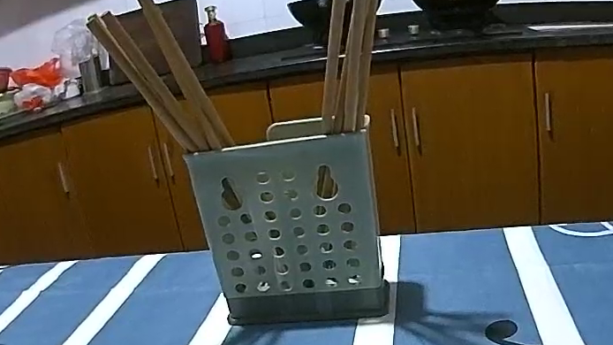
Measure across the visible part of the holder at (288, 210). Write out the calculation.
Real size ≈ 12.9 cm
Edges: (206, 235), (376, 212)
Apparent size = √((376 - 206)² + (235 - 212)²) = 172 px
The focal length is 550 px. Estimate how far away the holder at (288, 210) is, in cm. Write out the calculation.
Depth = focal length × real size / apparent size = 550 × 12.9 / 172 = 41.2 cm
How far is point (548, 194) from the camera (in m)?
1.558
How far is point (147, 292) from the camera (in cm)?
50.2
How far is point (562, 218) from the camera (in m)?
1.587
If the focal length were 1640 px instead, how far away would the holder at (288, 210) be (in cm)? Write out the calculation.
Depth = focal length × real size / apparent size = 1640 × 12.9 / 172 = 123.0 cm
